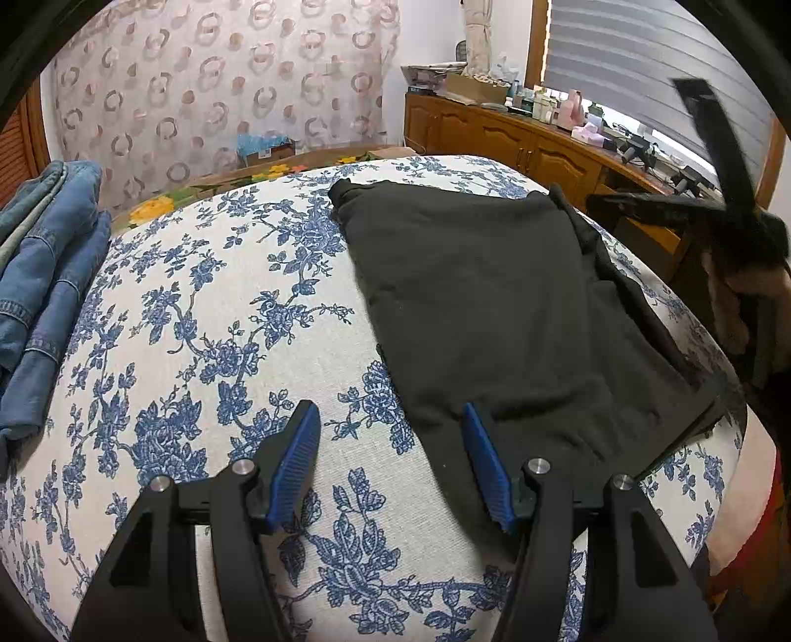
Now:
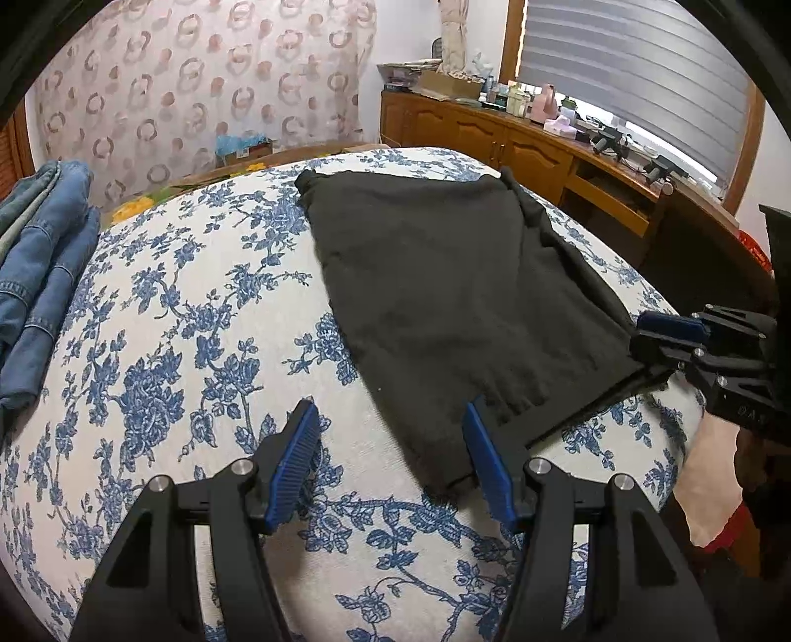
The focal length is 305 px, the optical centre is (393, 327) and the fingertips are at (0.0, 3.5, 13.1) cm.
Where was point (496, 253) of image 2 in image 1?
[559, 288]
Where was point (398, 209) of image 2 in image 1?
[447, 230]
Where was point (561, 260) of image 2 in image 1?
[620, 297]
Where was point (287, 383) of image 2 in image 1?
[332, 450]
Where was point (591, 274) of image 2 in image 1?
[651, 315]
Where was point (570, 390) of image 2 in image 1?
[634, 448]
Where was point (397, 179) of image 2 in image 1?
[440, 193]
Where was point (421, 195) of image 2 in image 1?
[470, 213]
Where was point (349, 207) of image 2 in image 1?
[393, 225]
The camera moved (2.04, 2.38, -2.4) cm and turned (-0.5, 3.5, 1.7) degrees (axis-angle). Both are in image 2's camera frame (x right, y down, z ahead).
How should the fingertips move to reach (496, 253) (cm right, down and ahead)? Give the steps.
Match in image 1: (559, 288)
Lens distortion: too large to triangulate
Depth by eye ≈ 19.8 cm
Right of the camera ≈ 7.1 cm
Down from the camera ≈ -5.2 cm
From the fingertips = (right, down, depth) - fingertips = (7.1, -5.2, 19.8) - (0.0, 3.5, 13.1) = (7.1, -8.7, 6.7) cm
Would the fingertips close on that exact spot? no
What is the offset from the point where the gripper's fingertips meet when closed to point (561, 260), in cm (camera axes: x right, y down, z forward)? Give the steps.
Match in image 1: (620, 297)
Lens distortion: too large to triangulate
Depth by eye ≈ 20.2 cm
Right of the camera ≈ 12.8 cm
Down from the camera ≈ -5.1 cm
From the fingertips = (right, down, depth) - fingertips = (12.8, -5.1, 20.2) - (0.0, 3.5, 13.1) = (12.8, -8.6, 7.1) cm
Would the fingertips close on that exact spot? no
